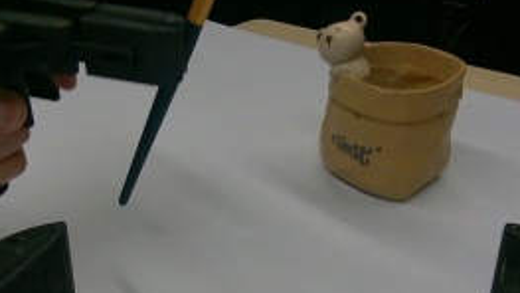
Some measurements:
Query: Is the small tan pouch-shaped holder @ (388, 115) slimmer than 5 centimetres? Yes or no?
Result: No
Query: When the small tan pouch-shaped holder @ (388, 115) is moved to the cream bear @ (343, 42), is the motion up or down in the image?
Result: up
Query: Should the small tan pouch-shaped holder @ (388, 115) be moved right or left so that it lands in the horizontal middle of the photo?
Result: left
